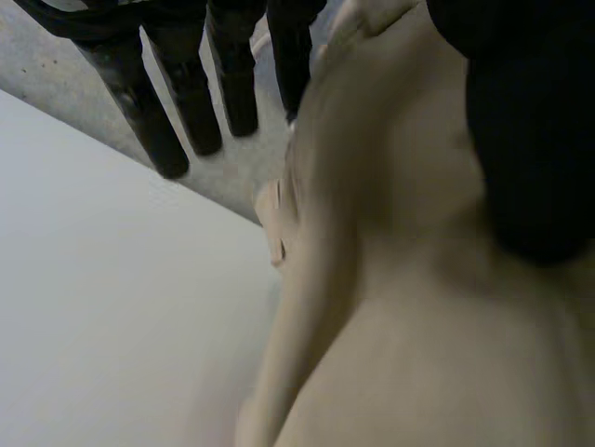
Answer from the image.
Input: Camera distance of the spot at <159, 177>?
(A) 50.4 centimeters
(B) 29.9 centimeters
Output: A
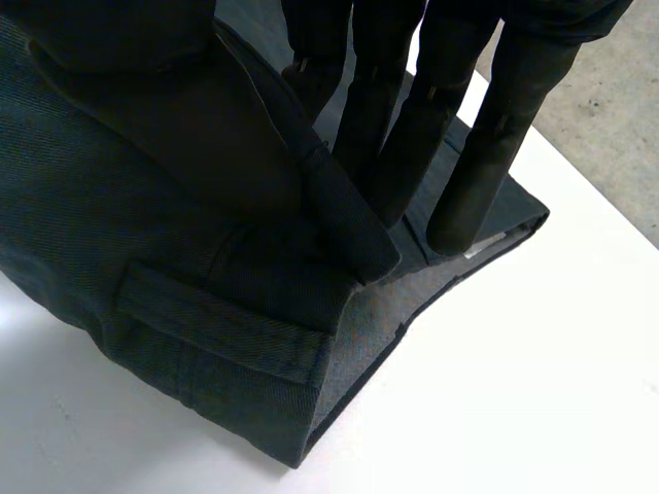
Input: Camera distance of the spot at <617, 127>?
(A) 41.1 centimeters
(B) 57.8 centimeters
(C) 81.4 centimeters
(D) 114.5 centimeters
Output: B
